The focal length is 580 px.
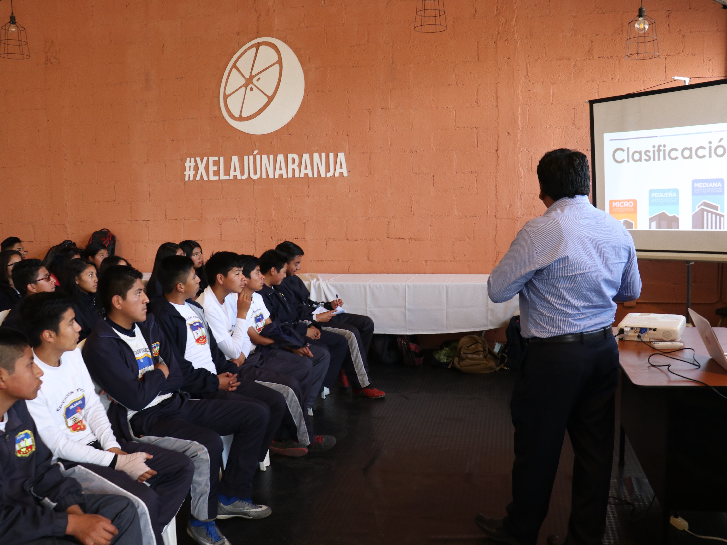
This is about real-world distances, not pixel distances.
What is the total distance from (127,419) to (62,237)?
4.28 m

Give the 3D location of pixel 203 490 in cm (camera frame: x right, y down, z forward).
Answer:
(-60, 82, 220)

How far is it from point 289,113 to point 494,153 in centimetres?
184

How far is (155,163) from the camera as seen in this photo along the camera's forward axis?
218 inches

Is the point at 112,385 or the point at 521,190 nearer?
the point at 112,385

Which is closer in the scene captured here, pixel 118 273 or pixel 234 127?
pixel 118 273

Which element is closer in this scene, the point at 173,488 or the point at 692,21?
the point at 173,488

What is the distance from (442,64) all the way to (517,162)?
1.04 meters

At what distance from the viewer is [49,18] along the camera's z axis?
569 cm

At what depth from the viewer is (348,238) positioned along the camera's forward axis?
17.0ft

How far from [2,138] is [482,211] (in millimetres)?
4822

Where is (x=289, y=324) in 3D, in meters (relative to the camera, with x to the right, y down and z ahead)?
(-0.45, 0.31, 3.55)

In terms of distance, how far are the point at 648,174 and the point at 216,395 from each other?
10.8 feet

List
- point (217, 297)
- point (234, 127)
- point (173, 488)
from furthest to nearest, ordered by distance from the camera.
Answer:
point (234, 127) → point (217, 297) → point (173, 488)

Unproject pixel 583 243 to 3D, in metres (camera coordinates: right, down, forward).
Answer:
(0.72, -0.10, 1.88)

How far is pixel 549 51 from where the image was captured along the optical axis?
4628 mm

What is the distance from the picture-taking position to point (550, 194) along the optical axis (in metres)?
1.98

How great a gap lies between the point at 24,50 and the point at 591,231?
5996mm

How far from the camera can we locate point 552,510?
243cm

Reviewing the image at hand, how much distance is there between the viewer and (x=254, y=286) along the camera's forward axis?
326 centimetres

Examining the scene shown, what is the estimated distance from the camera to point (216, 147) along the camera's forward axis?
17.7ft

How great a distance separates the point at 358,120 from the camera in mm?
5045

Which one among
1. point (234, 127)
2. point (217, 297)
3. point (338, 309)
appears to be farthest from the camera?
point (234, 127)
